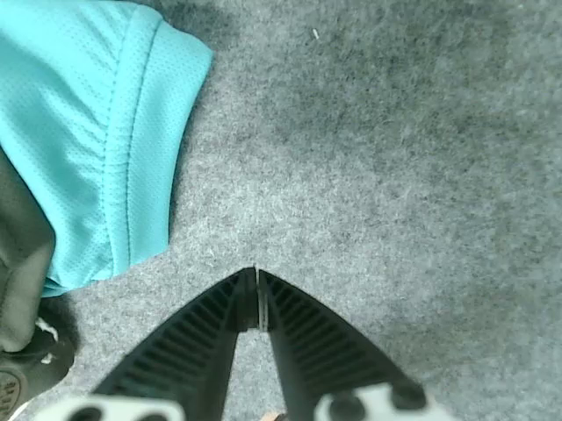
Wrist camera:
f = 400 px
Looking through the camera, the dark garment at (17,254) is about 12.2cm away.
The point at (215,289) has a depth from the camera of 11.6cm.
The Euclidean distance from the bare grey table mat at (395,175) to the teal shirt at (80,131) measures 12.0cm.
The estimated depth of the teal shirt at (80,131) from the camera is 12.4cm.
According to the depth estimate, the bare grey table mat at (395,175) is 16.8cm from the camera.
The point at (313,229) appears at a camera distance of 17.7cm.
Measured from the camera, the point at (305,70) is 15.2cm away.
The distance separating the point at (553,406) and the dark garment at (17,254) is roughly 27.1cm.
